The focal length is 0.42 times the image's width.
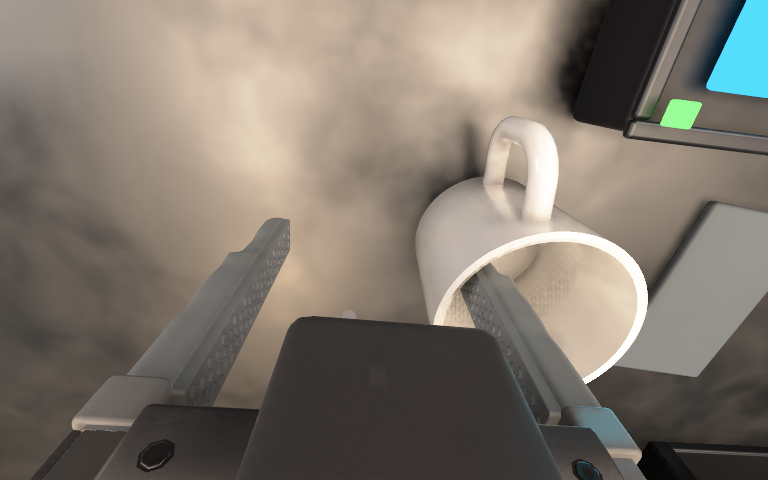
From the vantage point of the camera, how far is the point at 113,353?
259mm

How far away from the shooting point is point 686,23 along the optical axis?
12.7 cm

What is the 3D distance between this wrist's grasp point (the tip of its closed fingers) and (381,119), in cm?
7.3

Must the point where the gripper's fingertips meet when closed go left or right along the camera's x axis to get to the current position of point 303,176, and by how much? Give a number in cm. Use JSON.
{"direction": "left", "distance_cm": 4.3}

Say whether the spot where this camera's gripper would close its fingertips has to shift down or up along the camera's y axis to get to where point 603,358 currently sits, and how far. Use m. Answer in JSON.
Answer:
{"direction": "down", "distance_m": 0.053}

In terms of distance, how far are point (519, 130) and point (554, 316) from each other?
0.11 m

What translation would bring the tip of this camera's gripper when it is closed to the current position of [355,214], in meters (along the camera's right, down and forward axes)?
(-0.013, -0.017, 0.047)

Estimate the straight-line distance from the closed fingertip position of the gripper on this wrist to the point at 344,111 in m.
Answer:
0.08

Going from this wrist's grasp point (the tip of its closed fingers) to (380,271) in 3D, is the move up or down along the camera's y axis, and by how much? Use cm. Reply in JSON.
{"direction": "down", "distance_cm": 2.1}

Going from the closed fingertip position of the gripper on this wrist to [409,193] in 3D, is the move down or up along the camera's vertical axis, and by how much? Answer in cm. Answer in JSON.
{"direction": "up", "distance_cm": 3.0}

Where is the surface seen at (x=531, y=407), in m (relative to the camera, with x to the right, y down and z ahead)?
(0.037, 0.043, 0.086)

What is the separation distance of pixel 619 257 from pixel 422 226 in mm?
101

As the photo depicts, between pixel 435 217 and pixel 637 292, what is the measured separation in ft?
0.32

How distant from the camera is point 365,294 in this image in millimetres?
242

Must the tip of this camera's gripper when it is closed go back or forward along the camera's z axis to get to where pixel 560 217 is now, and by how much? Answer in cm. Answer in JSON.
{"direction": "back", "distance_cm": 2.9}

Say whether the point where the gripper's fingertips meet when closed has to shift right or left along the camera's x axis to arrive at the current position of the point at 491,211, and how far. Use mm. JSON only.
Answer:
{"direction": "right", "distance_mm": 54}

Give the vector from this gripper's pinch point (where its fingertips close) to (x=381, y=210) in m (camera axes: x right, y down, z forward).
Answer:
(0.004, -0.020, 0.046)

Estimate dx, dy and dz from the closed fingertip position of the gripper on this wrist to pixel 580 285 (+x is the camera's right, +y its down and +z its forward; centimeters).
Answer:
(11.0, 2.3, 1.1)

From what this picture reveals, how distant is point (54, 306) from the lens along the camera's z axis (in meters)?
0.24

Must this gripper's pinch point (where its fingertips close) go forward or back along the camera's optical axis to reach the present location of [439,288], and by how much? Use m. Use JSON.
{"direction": "back", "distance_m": 0.026}
